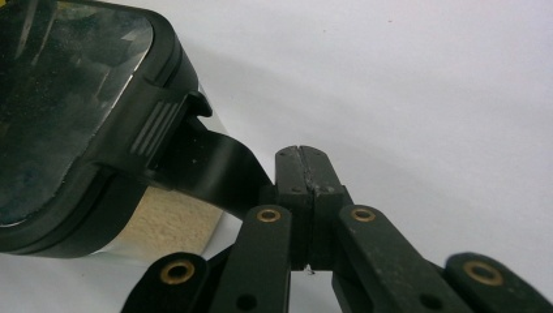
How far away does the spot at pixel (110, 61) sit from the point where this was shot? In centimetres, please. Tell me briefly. From the lens, the spot at pixel (110, 61) is about 8.8 centimetres away.
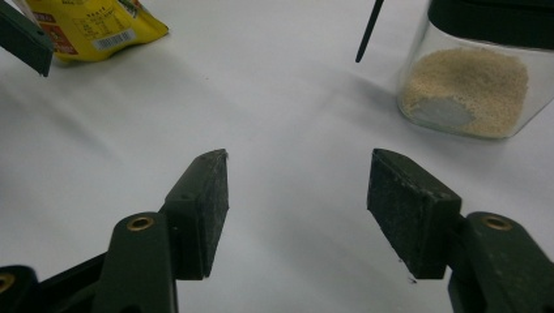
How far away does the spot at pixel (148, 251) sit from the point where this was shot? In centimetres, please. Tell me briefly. From the lens, the spot at pixel (148, 251) is about 5.6 centimetres away.
